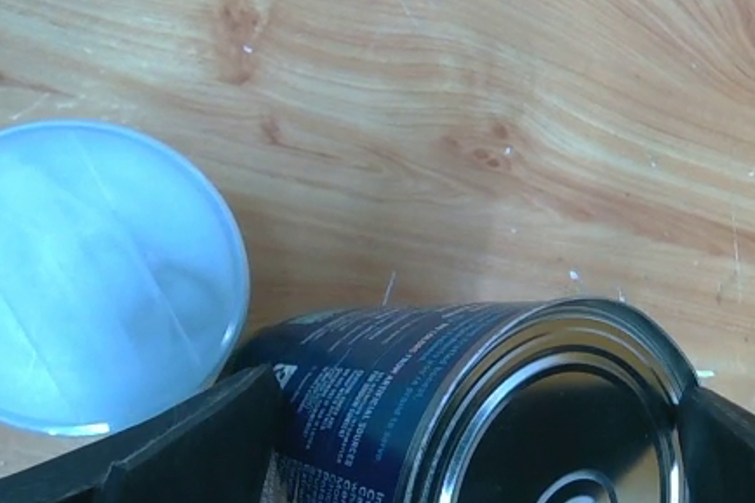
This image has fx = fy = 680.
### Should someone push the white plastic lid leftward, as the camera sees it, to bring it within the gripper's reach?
no

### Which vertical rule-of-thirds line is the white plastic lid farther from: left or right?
right

